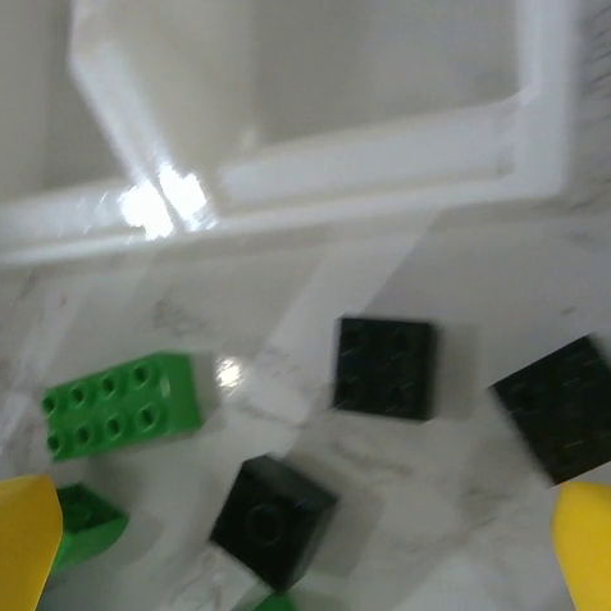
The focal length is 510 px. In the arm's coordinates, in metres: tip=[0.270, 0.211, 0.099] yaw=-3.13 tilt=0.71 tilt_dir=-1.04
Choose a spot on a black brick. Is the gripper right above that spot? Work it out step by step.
Black brick: at (272, 519)
Going straight down, the gripper lands at: (407, 457)
Offset right in the image ~ -0.039 m
Offset up in the image ~ -0.019 m
Image right, in the arm's axes = (cos(yaw), sin(yaw)) = (cos(-3.13), sin(-3.13)) = (-1.000, -0.012)
Image up, in the arm's axes = (-sin(yaw), cos(yaw)) = (0.012, -1.000)
Move = offset right * image right + offset up * image up = -0.039 * (-1.000, -0.012) + (-0.019) * (0.012, -1.000) = (0.039, 0.019) m
Target = tip + move = (0.270, 0.211) + (0.039, 0.019) = (0.309, 0.230) m
Length of the move = sqrt(0.039**2 + 0.019**2) = 0.043 m
Lined up (within 0.02 m)? 0.043 >= 0.02, so no
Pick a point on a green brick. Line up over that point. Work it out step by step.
Green brick: at (122, 404)
Going straight down, the gripper lands at: (407, 457)
Offset right in the image ~ -0.104 m
Offset up in the image ~ 0.018 m
Image right, in the arm's axes = (cos(yaw), sin(yaw)) = (cos(-3.13), sin(-3.13)) = (-1.000, -0.012)
Image up, in the arm's axes = (-sin(yaw), cos(yaw)) = (0.012, -1.000)
Move = offset right * image right + offset up * image up = -0.104 * (-1.000, -0.012) + 0.018 * (0.012, -1.000) = (0.104, -0.017) m
Target = tip + move = (0.270, 0.211) + (0.104, -0.017) = (0.374, 0.194) m
Length of the move = sqrt(0.104**2 + (-0.017)**2) = 0.105 m
Lined up to begin with (within 0.02 m)? 0.105 >= 0.02, so no
